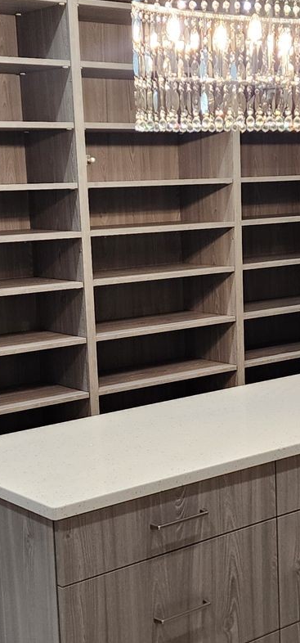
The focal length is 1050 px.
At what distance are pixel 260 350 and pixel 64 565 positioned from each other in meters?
2.79

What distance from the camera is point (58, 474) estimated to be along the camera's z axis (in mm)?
2289

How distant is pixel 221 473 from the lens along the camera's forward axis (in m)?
2.31

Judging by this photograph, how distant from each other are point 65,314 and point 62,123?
2.34 feet

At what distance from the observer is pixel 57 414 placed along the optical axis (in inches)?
164

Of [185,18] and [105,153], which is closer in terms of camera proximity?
[185,18]

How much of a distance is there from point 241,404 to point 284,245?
2243mm

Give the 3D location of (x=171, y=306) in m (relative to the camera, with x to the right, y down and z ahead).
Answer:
(0.10, -0.06, 4.64)

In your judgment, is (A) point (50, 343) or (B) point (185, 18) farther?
(A) point (50, 343)

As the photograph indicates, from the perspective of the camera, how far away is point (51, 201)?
4026mm

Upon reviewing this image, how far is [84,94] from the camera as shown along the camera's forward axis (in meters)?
4.31

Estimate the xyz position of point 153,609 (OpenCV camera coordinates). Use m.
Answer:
(0.01, 0.62, 2.23)

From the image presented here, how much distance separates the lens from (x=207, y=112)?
2.72 meters

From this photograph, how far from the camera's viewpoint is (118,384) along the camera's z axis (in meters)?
4.06

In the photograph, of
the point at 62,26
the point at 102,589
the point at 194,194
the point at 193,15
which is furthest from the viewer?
the point at 194,194

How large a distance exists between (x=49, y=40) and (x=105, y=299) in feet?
3.57

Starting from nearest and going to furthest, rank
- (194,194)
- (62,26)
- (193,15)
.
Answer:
(193,15) < (62,26) < (194,194)

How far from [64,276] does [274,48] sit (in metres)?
1.59

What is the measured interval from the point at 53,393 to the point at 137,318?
0.68m

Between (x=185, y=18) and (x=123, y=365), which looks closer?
(x=185, y=18)

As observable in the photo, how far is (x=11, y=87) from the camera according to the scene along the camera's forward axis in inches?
161

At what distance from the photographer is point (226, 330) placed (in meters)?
4.45

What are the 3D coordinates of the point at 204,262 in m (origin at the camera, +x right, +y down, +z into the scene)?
(0.24, -0.25, 4.50)
